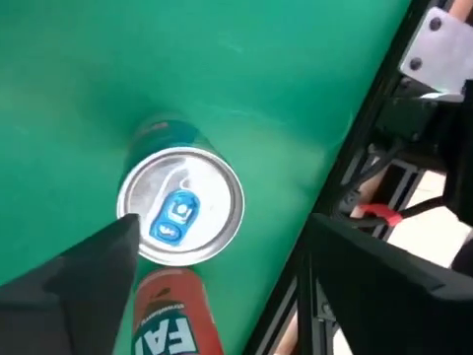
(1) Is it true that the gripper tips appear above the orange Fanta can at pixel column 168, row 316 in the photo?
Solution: yes
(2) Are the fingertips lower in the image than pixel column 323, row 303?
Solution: no
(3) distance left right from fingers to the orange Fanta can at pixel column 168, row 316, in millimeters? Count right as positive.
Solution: -34
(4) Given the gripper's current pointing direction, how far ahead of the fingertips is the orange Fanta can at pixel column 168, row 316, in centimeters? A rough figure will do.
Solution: 8
